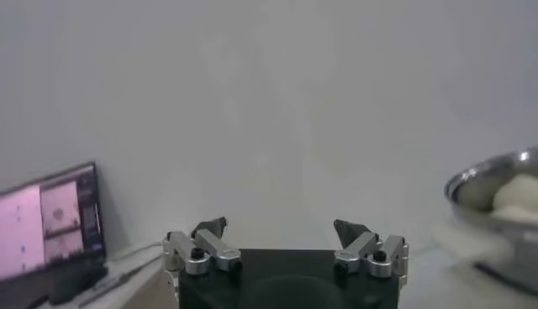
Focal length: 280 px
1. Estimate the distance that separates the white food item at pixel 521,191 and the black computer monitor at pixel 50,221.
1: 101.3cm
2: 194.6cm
1
